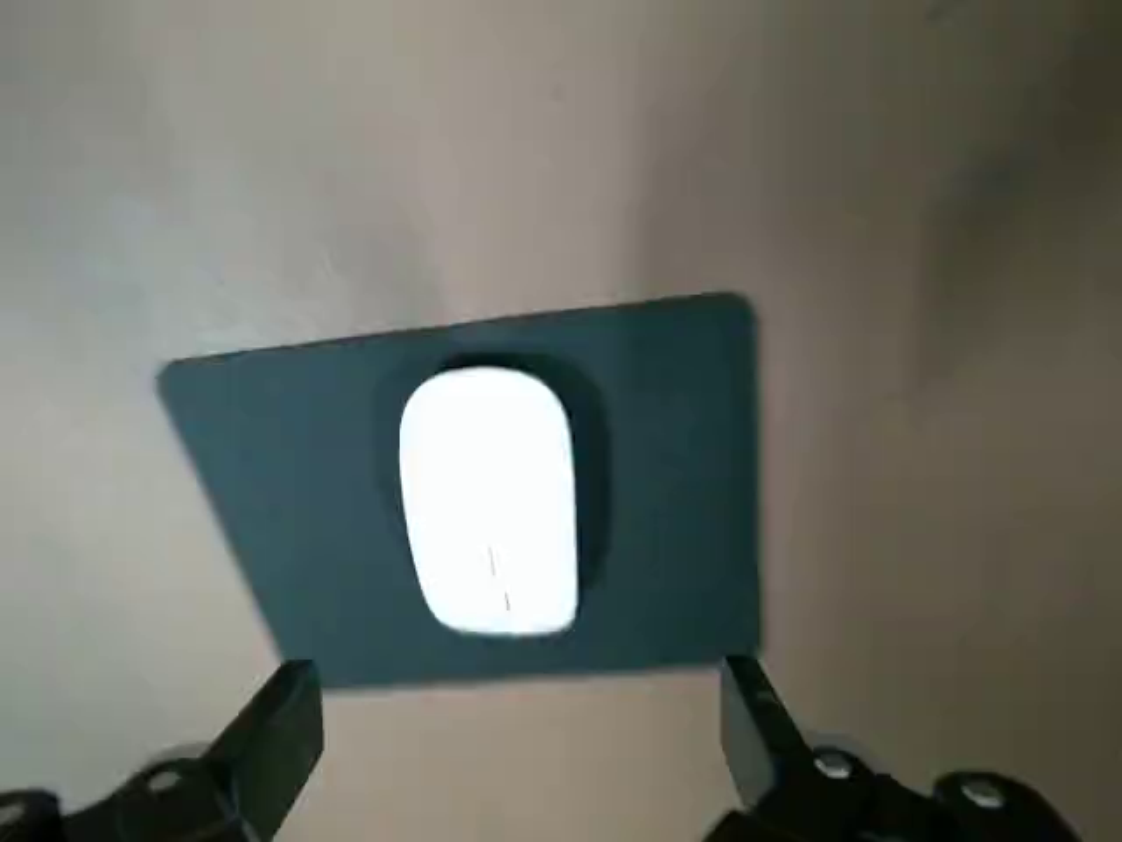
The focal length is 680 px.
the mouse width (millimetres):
63
